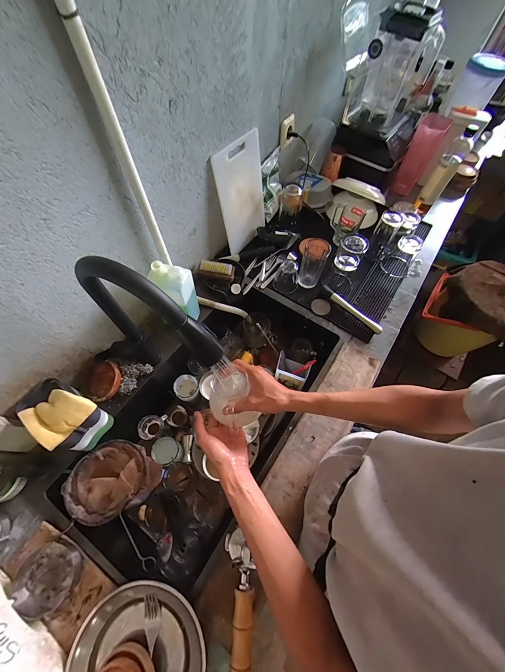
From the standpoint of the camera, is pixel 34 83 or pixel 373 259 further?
pixel 373 259

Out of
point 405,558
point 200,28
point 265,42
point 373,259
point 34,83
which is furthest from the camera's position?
point 373,259

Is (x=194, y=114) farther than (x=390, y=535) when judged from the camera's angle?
Yes

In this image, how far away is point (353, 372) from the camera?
710 mm

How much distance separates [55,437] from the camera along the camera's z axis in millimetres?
488

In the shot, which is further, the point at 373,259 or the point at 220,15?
the point at 373,259

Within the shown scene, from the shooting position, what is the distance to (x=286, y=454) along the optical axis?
597 millimetres

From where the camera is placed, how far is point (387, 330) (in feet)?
2.554

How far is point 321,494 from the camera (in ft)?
1.576

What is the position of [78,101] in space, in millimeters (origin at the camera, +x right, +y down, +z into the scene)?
(-243, -327, 369)

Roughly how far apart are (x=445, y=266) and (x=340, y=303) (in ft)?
5.344

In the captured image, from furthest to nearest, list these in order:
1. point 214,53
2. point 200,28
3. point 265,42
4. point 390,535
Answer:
1. point 265,42
2. point 214,53
3. point 200,28
4. point 390,535

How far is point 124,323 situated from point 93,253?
5.70 inches

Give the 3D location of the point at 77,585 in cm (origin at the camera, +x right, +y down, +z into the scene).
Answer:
(-31.5, 45.0, 47.7)

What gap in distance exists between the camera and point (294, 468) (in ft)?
1.918

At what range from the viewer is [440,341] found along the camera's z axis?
1.358 metres

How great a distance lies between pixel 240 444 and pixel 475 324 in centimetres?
109.6

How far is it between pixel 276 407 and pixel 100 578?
453mm

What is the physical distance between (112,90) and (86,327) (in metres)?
0.429

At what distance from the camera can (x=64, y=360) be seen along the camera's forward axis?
58.8cm

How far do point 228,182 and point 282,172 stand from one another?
0.398m

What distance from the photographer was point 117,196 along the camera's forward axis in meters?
0.494

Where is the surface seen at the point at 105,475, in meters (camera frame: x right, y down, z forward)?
(-0.319, 0.303, 0.576)
